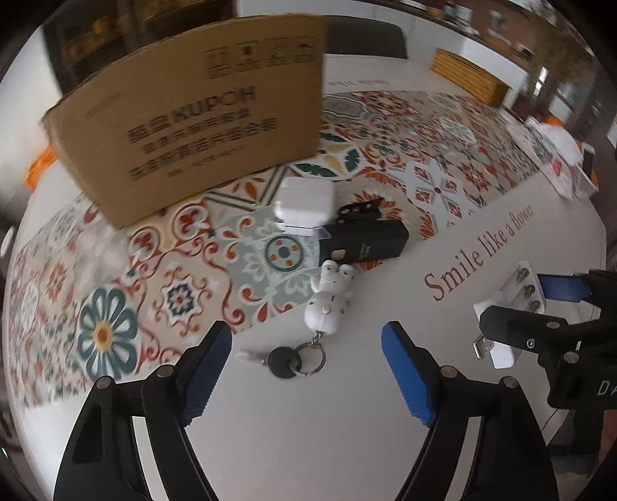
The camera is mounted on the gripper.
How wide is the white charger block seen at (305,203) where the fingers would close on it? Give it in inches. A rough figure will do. It's about 2 inches across.
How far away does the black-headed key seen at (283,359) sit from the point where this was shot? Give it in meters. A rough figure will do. About 0.14 meters from the camera.
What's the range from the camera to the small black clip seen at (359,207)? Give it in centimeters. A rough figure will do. 19 centimeters.
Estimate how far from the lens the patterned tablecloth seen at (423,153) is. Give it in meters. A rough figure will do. That's 0.25 meters.
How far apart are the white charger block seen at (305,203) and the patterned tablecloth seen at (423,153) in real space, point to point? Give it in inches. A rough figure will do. Around 8 inches.
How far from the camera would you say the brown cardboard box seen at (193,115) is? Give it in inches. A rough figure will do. The depth is 5 inches.
